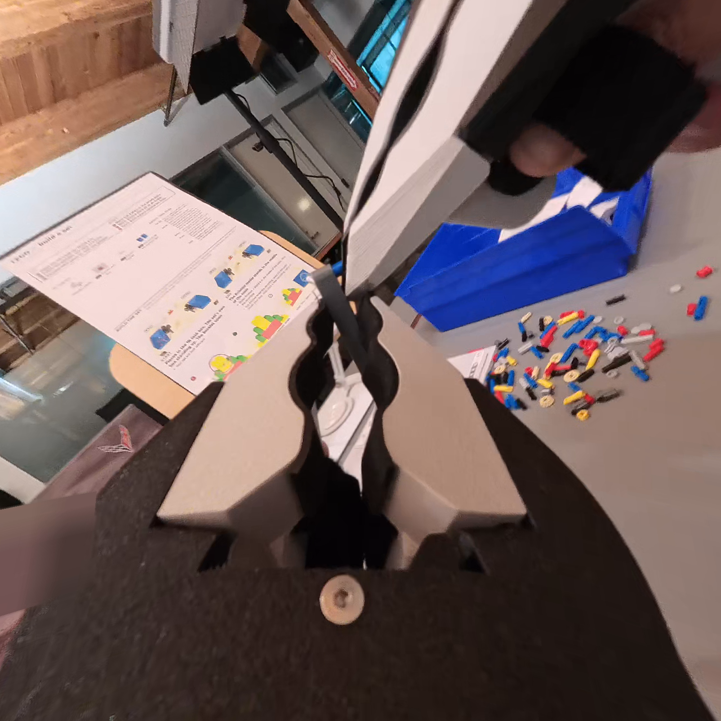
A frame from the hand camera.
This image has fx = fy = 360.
Q1. How far off is the grey table at pixel (618, 500) from the dark grey beam at pixel (345, 318) (inches)?
A1. 9.1

Q2. How far off is the point at (655, 29) from the blue bin at pixel (520, 262) (inches)?
A2. 14.5

Q3. How far off is the point at (400, 291) from the point at (7, 224) (inches)?
A3. 161.0

Q4. How far off is the point at (618, 541) from the point at (574, 668) (inches)?
A4. 1.0

Q5. How far off is the point at (444, 246) from the point at (109, 2) (inches)?
A5. 145.2

Q6. Is the grey table at pixel (618, 500) less than 4 inches out from the lens?
A6. no

